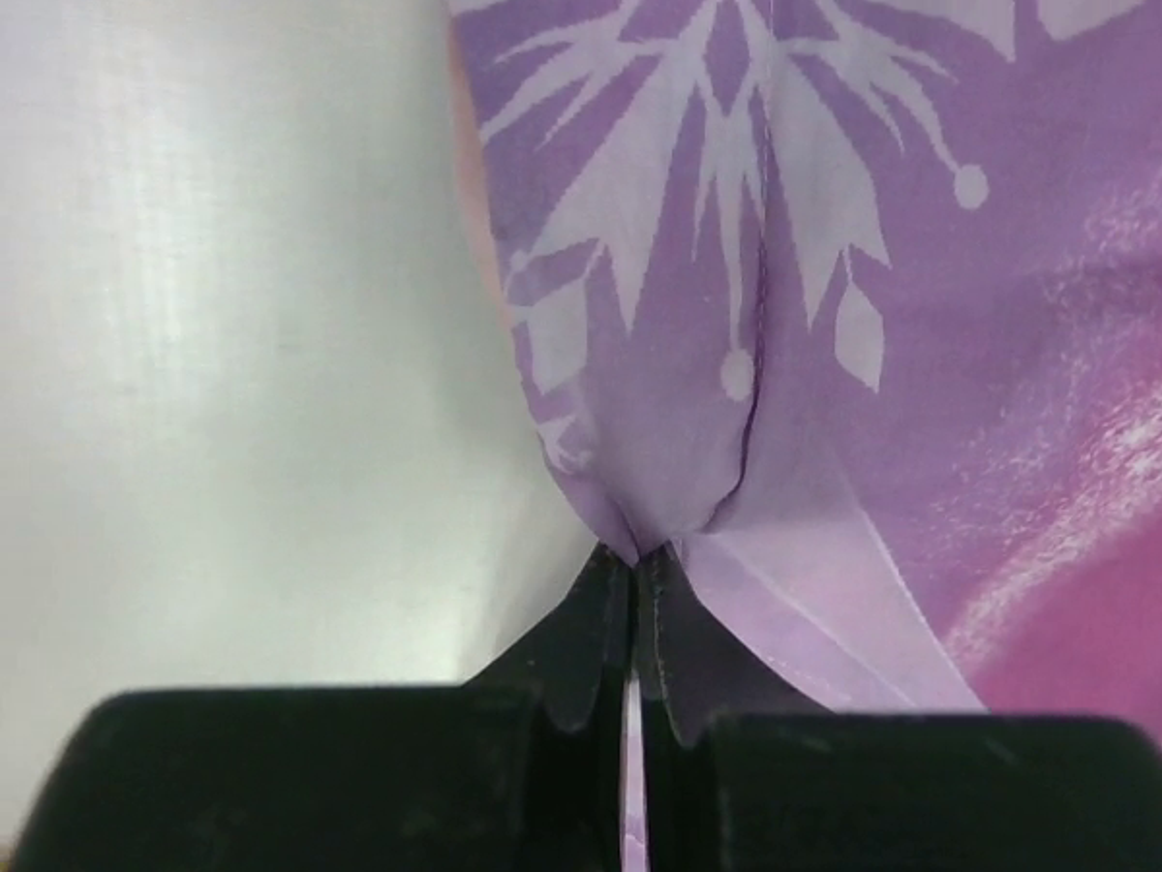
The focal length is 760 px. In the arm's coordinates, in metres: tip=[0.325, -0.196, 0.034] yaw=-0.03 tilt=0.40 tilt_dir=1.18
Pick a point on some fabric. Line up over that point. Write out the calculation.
Fabric: pixel (659, 518)
Spot straight below the gripper: (624, 517)
Gap right in the image ≈ 0.005 m
Gap up in the image ≈ 0.009 m
Image right, in the arm's axes = (cos(yaw), sin(yaw)) = (cos(-0.03), sin(-0.03)) = (1.000, -0.030)
Image up, in the arm's axes = (-sin(yaw), cos(yaw)) = (0.030, 1.000)
Move = gap right × image right + gap up × image up = 0.005 × (1.000, -0.030) + 0.009 × (0.030, 1.000) = (0.005, 0.009) m
New position = tip + move = (0.325, -0.196) + (0.005, 0.009) = (0.330, -0.187) m
Length of the move = √(0.005² + 0.009²) = 0.010 m
Lined up already (within 0.02 m)? 0.010 < 0.02, so yes
